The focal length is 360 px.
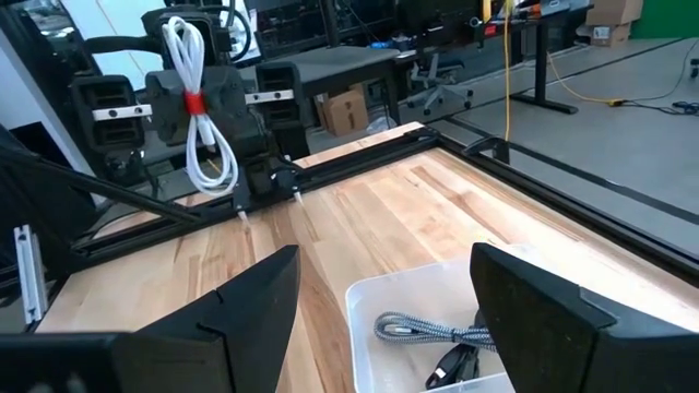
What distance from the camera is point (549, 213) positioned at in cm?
48.0

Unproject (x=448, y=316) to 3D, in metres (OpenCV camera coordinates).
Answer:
(0.095, 0.126, 0.369)

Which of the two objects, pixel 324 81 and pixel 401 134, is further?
pixel 324 81

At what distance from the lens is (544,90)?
3.16 meters

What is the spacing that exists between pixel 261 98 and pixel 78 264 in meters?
0.52

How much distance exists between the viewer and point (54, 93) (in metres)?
2.88

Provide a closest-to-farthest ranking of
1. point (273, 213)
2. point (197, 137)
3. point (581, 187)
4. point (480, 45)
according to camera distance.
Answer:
1. point (197, 137)
2. point (273, 213)
3. point (581, 187)
4. point (480, 45)

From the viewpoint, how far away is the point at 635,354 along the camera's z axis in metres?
0.05

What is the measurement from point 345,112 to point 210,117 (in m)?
3.14

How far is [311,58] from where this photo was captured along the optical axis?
1303 millimetres

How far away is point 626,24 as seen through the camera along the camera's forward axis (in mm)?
3983

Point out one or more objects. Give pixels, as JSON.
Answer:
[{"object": "grey braided cable", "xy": [410, 325]}, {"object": "whitish cable", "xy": [197, 104]}]

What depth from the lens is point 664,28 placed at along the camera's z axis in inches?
148.58

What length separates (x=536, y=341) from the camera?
73mm

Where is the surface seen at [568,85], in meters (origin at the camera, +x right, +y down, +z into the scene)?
(2.019, -1.055, 3.348)

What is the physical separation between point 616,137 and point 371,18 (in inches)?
88.88

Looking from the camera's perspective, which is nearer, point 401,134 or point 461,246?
point 461,246

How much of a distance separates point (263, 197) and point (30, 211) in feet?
1.17
